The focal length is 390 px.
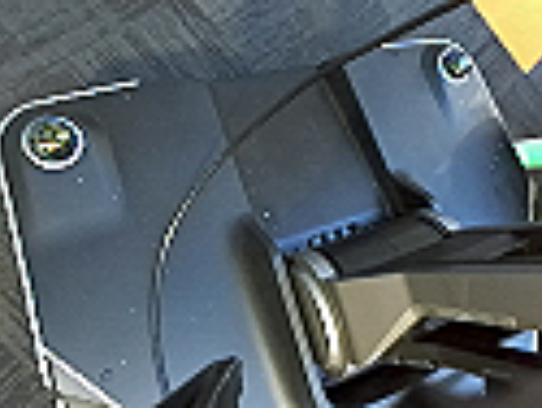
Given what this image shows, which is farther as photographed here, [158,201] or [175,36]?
[175,36]

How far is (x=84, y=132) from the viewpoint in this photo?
16.26 inches

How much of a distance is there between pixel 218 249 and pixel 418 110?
33.2 cm

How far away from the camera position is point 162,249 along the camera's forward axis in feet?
1.30

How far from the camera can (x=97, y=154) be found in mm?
410

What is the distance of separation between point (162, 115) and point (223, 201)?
0.12 metres

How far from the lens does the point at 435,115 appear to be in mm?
534

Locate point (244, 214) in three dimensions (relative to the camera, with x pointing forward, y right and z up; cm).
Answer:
(43.0, -2.8, -1.2)

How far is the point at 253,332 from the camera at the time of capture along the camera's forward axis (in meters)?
0.39

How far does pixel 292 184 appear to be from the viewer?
18.95 inches

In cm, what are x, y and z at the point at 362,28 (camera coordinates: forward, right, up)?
(87.4, 20.5, 39.4)

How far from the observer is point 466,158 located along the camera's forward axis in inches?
20.72

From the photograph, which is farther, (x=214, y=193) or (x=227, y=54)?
(x=227, y=54)

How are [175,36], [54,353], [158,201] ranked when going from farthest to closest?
[175,36] → [158,201] → [54,353]

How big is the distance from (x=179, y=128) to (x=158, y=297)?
187mm

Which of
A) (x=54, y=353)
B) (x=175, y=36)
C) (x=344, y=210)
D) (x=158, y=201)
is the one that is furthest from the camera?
(x=175, y=36)

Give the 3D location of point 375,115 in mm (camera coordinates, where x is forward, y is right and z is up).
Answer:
(509, 137, 117)

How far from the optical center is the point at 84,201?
15.47 inches

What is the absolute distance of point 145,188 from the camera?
0.41 meters

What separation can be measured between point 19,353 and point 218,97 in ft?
1.59

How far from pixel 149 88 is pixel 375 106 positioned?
0.28 meters

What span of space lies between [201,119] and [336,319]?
26.7 centimetres

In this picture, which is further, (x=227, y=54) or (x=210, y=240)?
(x=227, y=54)
